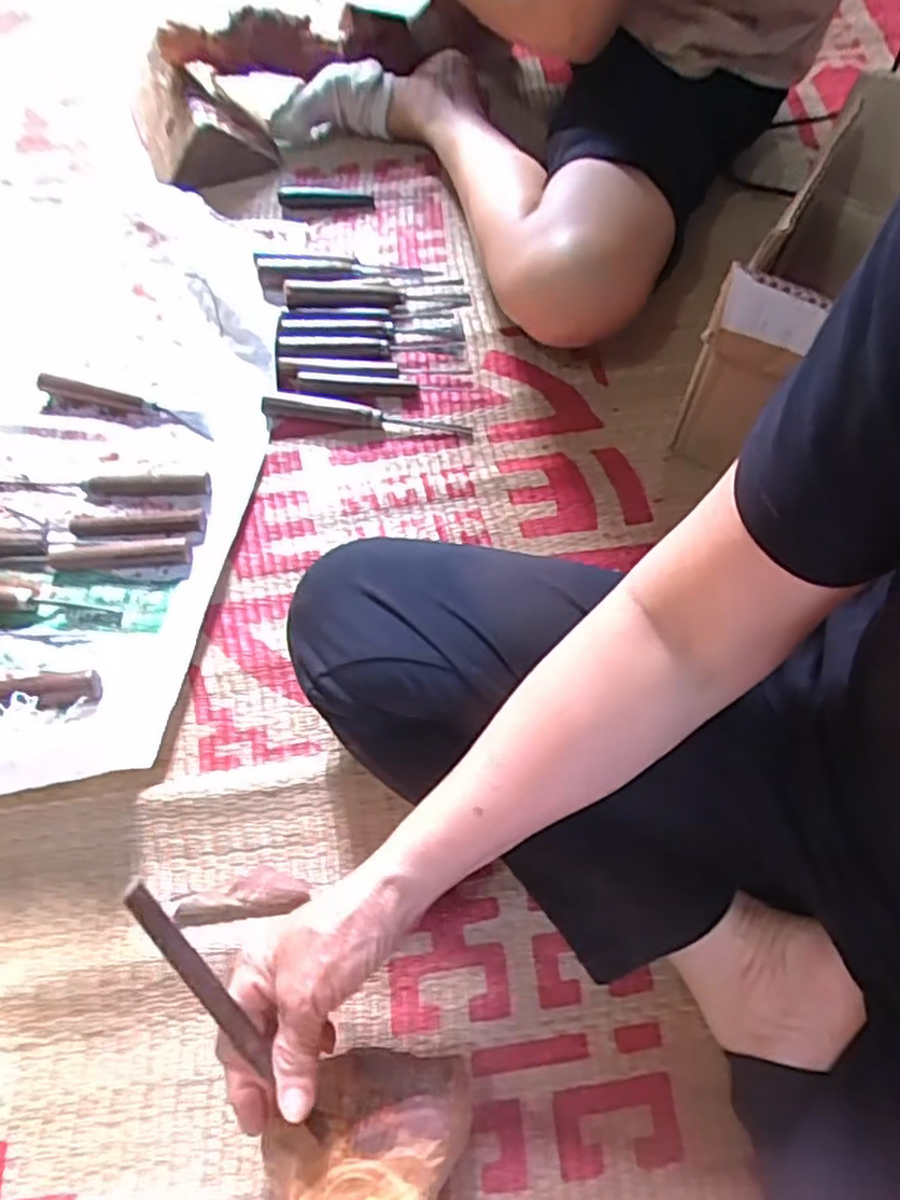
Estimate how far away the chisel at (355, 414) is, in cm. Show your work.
Opposite edges: (262, 402), (472, 430)
Actual size ≈ 19.0 cm
Size in pixels = √((472 − 262)² + (430 − 402)²) = 212 px
Focal length ≈ 710 px
Depth = focal length × actual size / size in pixels = 710 × 19.0 / 212 = 63.6 cm
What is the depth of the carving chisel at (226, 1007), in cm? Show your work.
Opposite edges: (129, 888), (322, 1139)
Actual size ≈ 16.0 cm
Size in pixels = √((322 − 129)² + (1139 − 888)²) = 317 px
Depth = focal length × actual size / size in pixels = 710 × 16.0 / 317 = 35.8 cm
